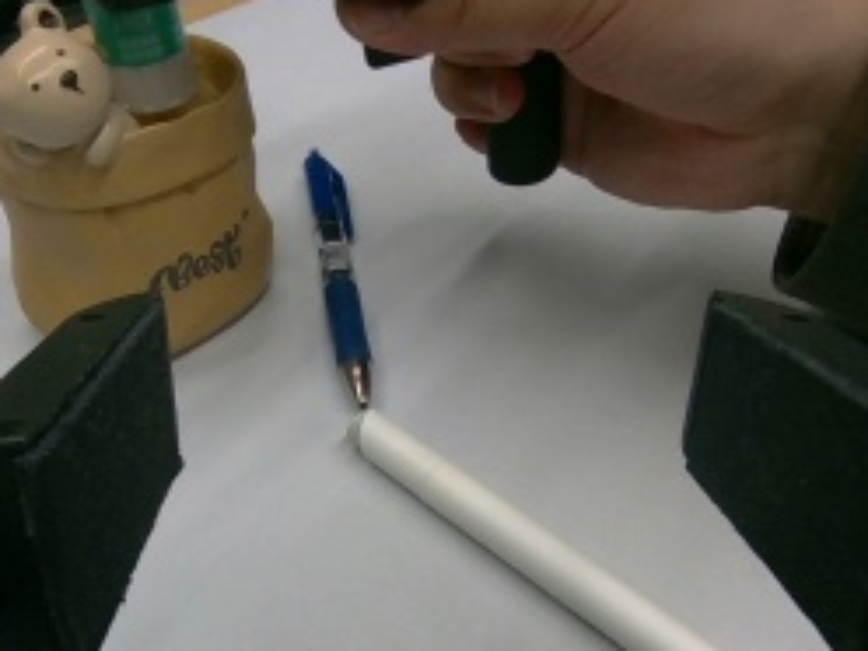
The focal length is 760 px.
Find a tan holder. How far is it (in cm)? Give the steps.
Location: (138, 225)
Endpoints: (10, 239), (254, 176)
Size in the image = √((254 − 10)² + (239 − 176)²) = 252 px
Real size ≈ 7.4 cm
Distance from the camera = focal length × real size / size in the image = 760 × 7.4 / 252 = 22.3 cm
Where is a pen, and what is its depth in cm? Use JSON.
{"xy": [323, 180], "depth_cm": 30.7}
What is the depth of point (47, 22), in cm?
18.4
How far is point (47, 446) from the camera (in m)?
0.073
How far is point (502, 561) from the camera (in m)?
0.196
